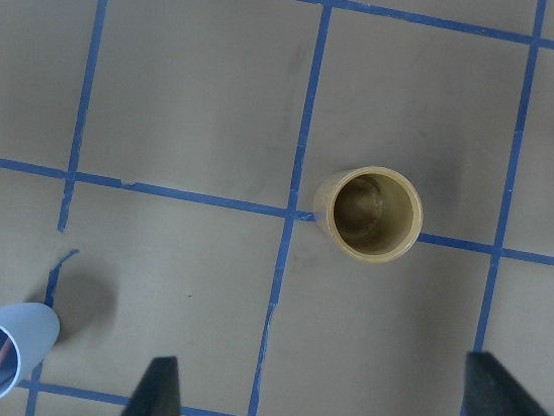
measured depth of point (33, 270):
530 mm.
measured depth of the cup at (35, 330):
468 mm.
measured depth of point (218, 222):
527 mm.
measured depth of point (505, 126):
522 mm.
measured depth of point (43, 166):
523 mm.
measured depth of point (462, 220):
529 mm.
